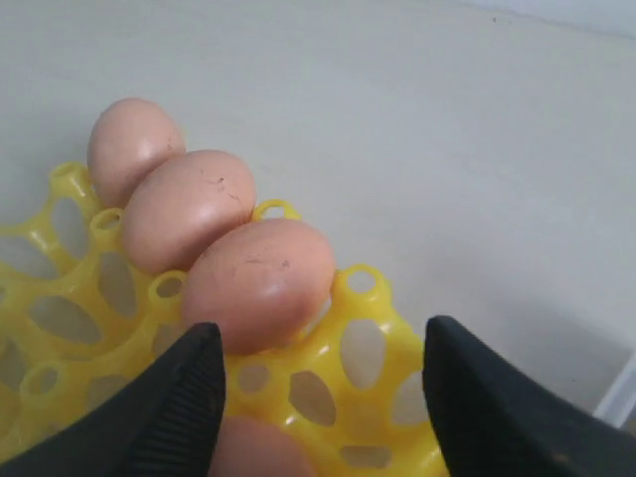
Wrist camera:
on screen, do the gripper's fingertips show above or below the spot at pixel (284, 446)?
Above.
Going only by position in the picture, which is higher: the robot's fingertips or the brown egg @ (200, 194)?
The brown egg @ (200, 194).
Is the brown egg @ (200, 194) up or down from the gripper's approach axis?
Up.
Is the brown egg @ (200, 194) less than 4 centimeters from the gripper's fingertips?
No.
